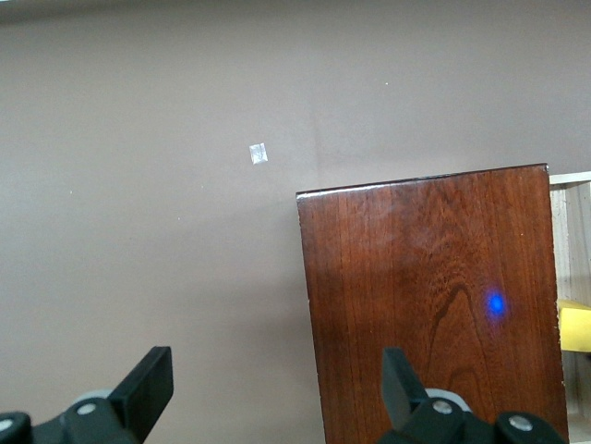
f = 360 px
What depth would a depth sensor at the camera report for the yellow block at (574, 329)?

41 cm

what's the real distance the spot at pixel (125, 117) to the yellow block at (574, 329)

69 cm

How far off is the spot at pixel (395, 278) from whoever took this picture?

37 cm

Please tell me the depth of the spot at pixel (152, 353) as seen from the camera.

15 cm

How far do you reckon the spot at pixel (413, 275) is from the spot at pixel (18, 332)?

65 cm

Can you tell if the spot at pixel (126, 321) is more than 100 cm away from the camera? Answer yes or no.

no

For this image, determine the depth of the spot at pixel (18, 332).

60 cm

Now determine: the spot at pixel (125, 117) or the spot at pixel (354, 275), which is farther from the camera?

the spot at pixel (125, 117)

